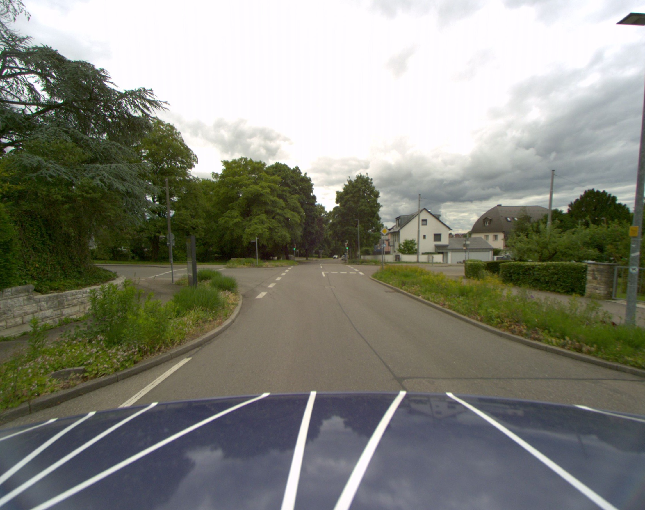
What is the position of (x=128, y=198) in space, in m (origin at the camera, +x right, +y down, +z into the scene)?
(-8.10, -2.36, 10.79)

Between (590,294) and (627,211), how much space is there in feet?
162

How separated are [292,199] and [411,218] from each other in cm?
2182

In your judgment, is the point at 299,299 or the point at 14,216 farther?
the point at 299,299

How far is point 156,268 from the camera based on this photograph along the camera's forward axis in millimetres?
24121

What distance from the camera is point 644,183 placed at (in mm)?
5399

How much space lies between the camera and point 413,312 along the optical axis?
26.7ft

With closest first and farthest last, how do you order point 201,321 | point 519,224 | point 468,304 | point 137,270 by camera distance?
point 201,321
point 468,304
point 137,270
point 519,224

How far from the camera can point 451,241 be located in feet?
151

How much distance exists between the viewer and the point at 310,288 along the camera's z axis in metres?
13.0

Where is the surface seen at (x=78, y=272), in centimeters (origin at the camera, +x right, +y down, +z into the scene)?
(-819, 58, 860)

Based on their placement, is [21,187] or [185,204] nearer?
[21,187]

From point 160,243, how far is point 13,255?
102 ft

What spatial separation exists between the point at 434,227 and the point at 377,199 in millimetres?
11188

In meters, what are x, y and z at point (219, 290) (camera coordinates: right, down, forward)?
(-3.97, 1.38, 10.07)

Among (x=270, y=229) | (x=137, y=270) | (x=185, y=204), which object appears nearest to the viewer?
(x=137, y=270)

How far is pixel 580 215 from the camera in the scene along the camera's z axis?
44.7 meters

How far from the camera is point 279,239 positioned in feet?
113

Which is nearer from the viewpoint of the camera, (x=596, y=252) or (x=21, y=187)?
(x=21, y=187)

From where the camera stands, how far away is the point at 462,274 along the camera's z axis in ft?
76.1

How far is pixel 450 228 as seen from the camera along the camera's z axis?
44174mm

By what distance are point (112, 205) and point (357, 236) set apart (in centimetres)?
3413

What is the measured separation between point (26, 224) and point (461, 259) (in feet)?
157
